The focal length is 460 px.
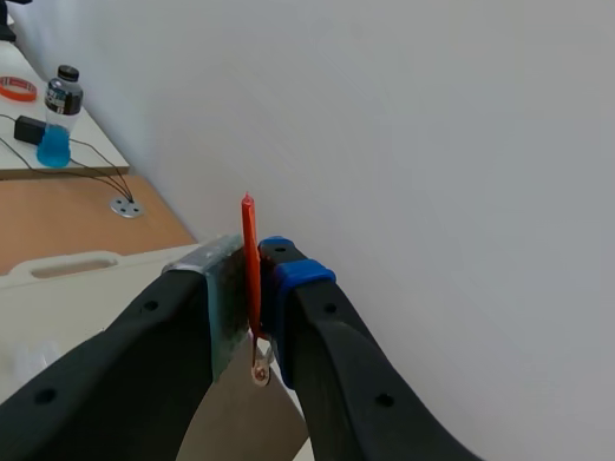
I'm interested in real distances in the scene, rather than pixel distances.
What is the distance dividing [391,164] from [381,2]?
0.770 feet

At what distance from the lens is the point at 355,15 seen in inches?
28.00

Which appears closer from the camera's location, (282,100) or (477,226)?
(477,226)

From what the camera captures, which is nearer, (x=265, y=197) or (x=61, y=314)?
(x=61, y=314)

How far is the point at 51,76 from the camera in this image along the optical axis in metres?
1.34

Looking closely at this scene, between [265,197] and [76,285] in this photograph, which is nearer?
[76,285]

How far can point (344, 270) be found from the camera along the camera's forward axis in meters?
0.79

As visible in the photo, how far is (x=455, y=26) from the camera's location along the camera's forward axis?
620mm

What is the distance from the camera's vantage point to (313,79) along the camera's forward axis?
77.7 centimetres

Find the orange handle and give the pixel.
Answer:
(250, 258)

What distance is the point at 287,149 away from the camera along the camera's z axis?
835 millimetres

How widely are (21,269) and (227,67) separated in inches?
21.78

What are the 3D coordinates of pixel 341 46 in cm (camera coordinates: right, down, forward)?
(5.4, -29.0, 73.5)

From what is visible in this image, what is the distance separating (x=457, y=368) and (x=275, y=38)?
62.4 cm

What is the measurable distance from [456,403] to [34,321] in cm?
57.8

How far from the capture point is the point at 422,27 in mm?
649

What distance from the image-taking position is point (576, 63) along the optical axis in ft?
1.77

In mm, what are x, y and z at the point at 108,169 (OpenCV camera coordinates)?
(-473, -146, 1090)
